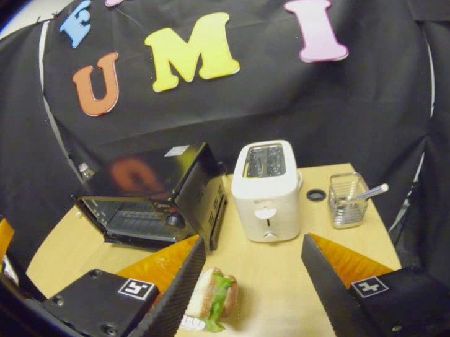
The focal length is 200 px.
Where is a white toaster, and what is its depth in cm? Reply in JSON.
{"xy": [266, 179], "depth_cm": 36.5}
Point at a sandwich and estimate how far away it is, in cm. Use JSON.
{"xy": [214, 298], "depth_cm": 19.4}
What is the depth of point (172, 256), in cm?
10.8
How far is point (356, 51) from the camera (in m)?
0.51
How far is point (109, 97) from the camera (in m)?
0.71
